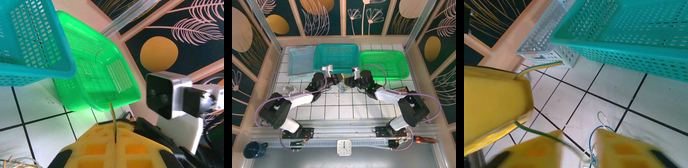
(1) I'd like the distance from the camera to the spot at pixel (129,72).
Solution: roughly 0.591 meters
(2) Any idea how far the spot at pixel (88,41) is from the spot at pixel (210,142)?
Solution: roughly 0.423 meters
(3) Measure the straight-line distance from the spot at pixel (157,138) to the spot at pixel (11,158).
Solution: roughly 0.208 meters
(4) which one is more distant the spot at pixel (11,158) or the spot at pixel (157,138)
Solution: the spot at pixel (11,158)
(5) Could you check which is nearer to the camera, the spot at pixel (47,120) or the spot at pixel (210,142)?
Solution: the spot at pixel (210,142)
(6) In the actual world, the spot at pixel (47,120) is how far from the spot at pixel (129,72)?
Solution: roughly 0.395 meters
